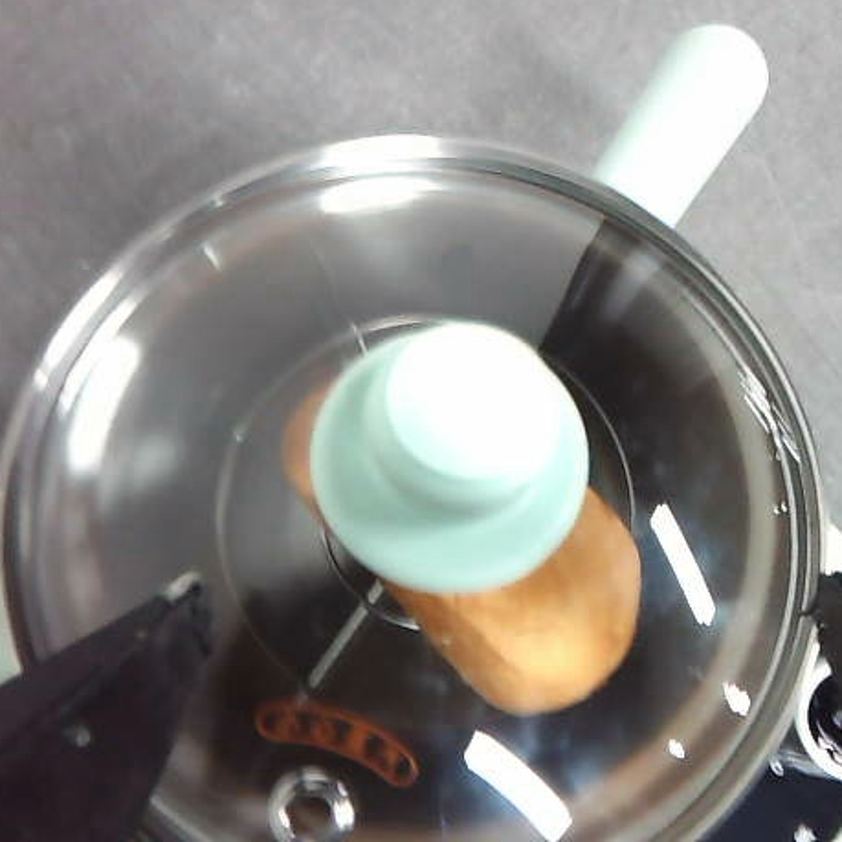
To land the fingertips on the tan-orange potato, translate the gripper 0.4 cm right, 2.7 cm down and 3.9 cm forward.
